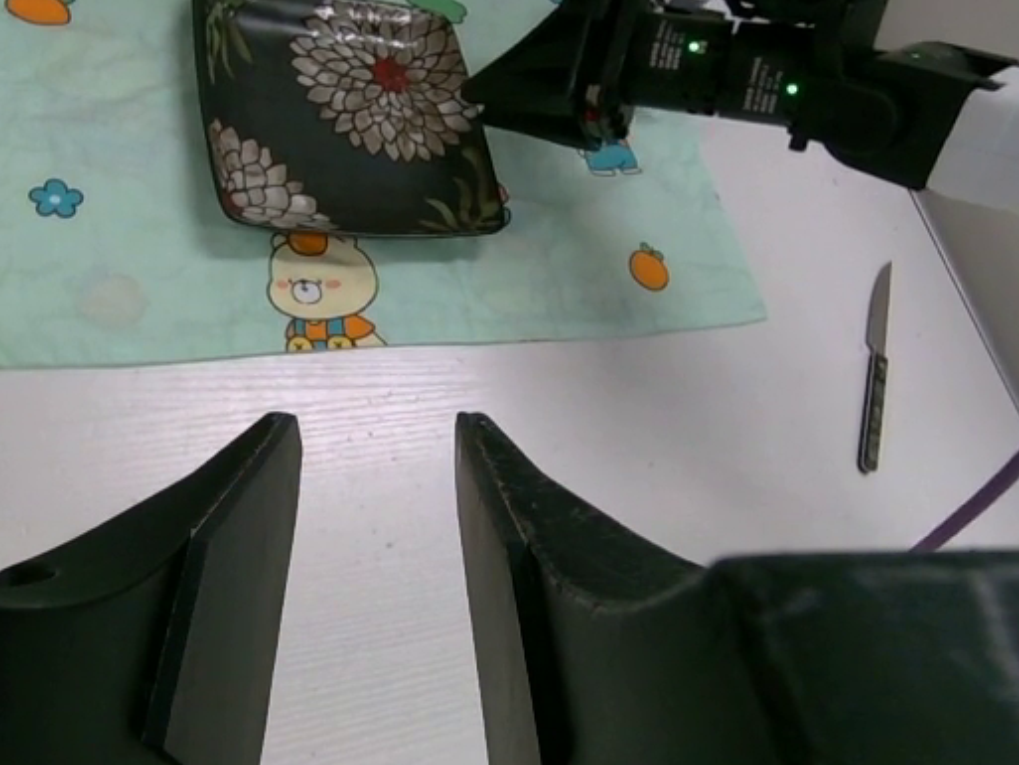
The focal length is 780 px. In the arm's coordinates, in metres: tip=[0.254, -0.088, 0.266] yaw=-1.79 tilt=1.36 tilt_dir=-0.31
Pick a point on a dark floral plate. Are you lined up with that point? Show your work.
Dark floral plate: pixel (338, 120)
Going straight down, the gripper lands at: (184, 603)
Error right in the picture ≈ 0.063 m
Error up in the picture ≈ 0.307 m
Picture right, in the arm's axes = (cos(yaw), sin(yaw)) = (cos(-1.79), sin(-1.79)) = (-0.217, -0.976)
Picture up, in the arm's axes = (-sin(yaw), cos(yaw)) = (0.976, -0.217)
Move = error right × picture right + error up × picture up = 0.063 × (-0.217, -0.976) + 0.307 × (0.976, -0.217) = (0.286, -0.128) m
Goal = tip + move = (0.254, -0.088) + (0.286, -0.128) = (0.540, -0.216) m
Distance to move = √(0.286² + (-0.128)²) = 0.313 m
Lined up (within 0.02 m)? 0.313 ≥ 0.02, so no
